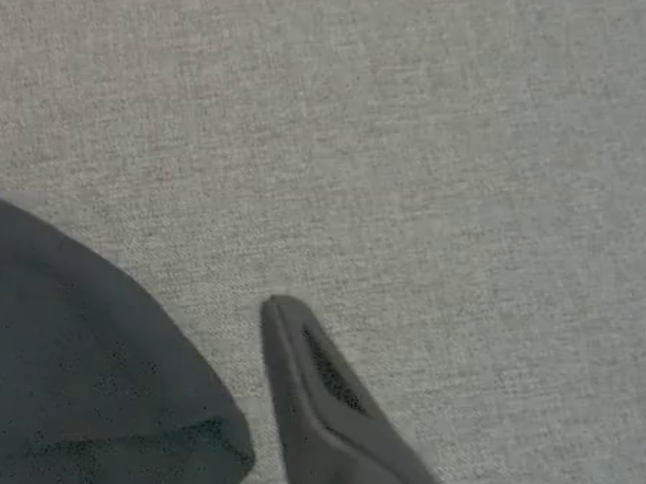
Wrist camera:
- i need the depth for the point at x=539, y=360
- 20.4 cm
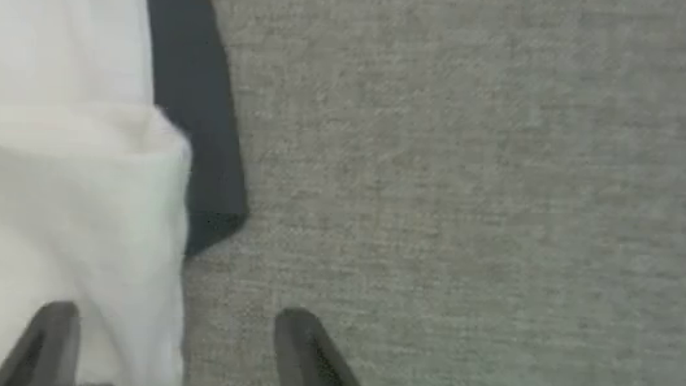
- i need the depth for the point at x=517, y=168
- 11.7 cm
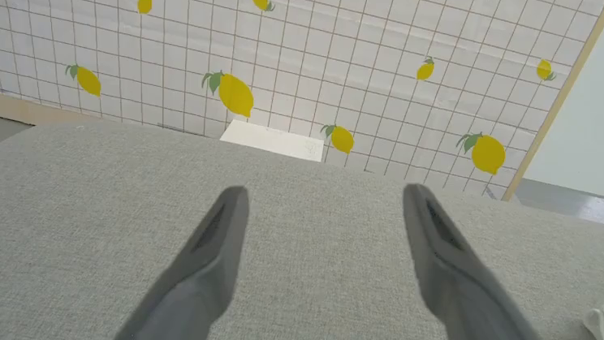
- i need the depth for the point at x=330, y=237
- 30.9 cm
